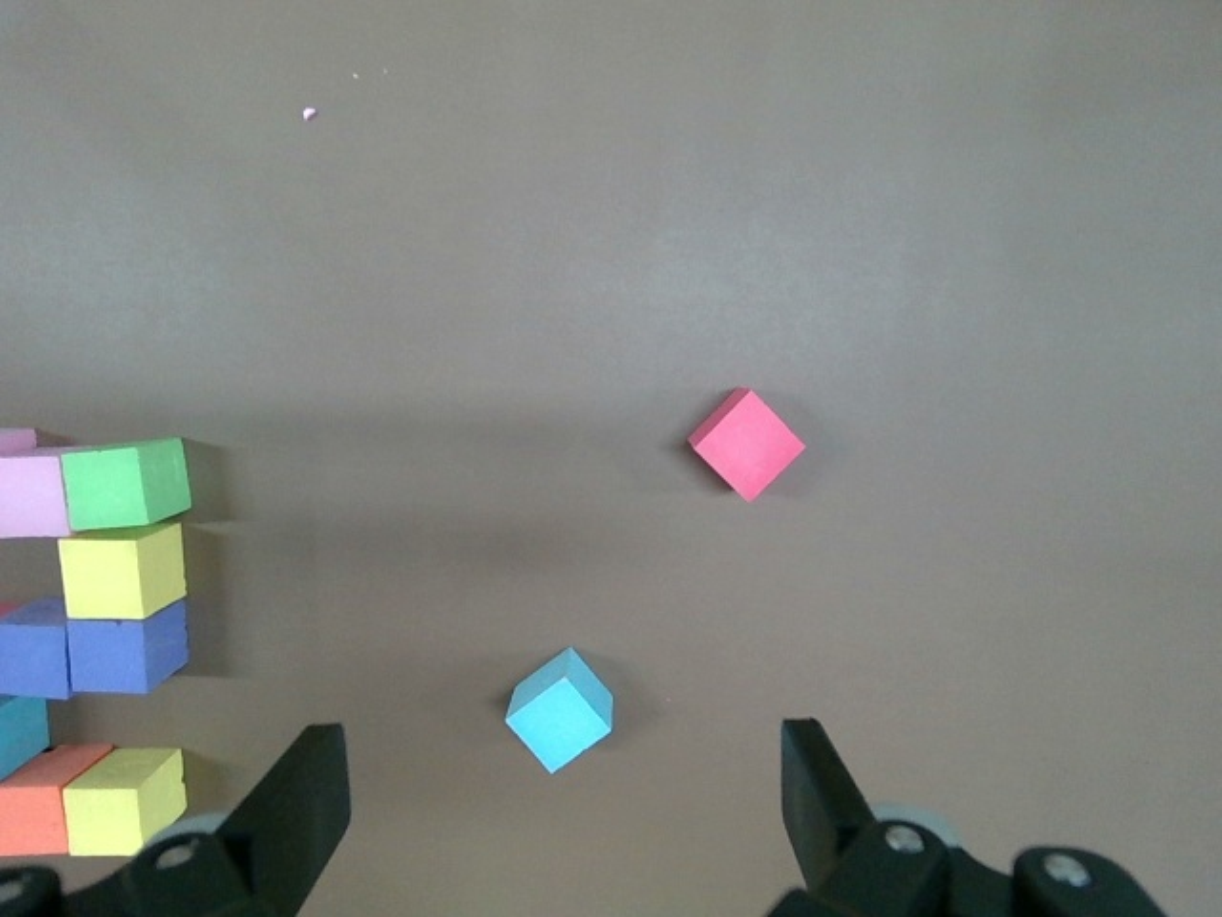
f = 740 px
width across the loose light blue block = 3.1 in.
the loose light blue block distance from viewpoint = 22.5 in.
